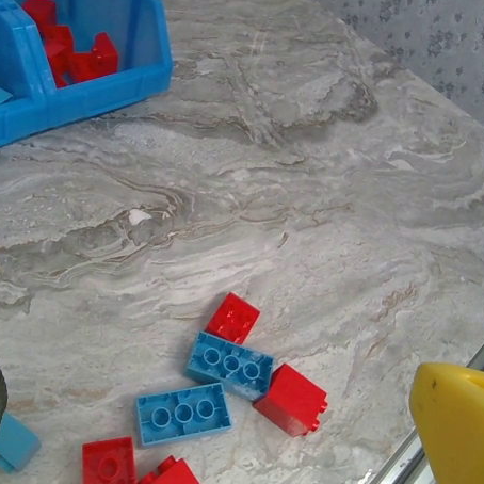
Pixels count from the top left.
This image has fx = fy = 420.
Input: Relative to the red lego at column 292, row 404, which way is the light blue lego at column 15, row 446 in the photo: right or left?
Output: left
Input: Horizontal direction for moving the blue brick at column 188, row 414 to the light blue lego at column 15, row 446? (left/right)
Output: left
